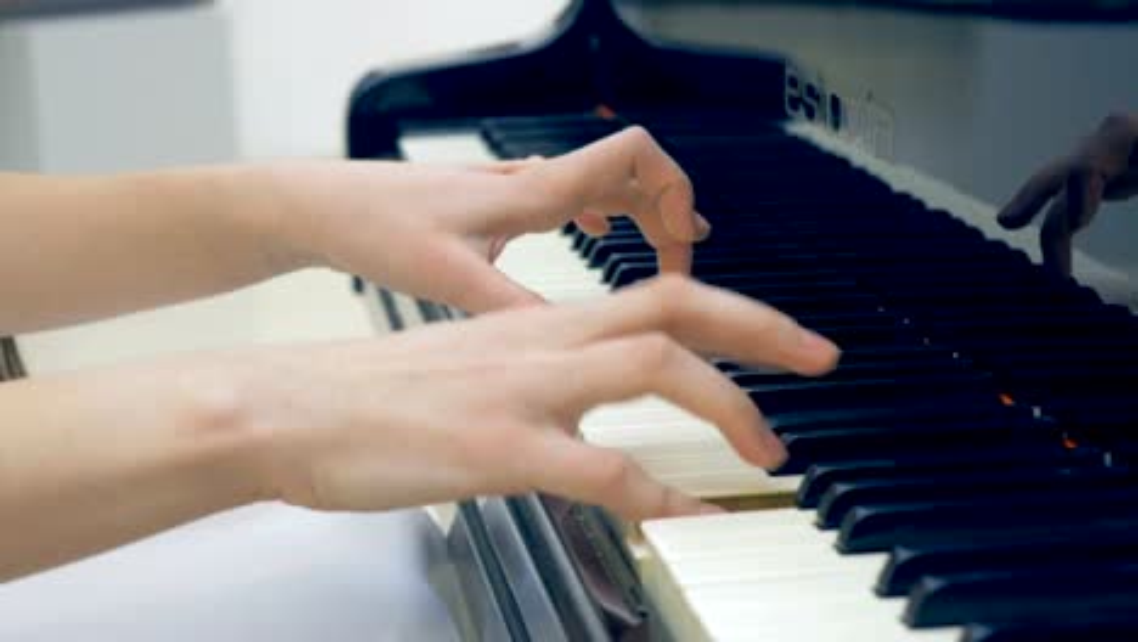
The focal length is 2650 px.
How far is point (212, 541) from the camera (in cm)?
88.5
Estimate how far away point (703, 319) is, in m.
0.671
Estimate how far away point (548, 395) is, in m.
0.652
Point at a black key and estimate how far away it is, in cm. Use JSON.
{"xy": [964, 487], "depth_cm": 70.8}
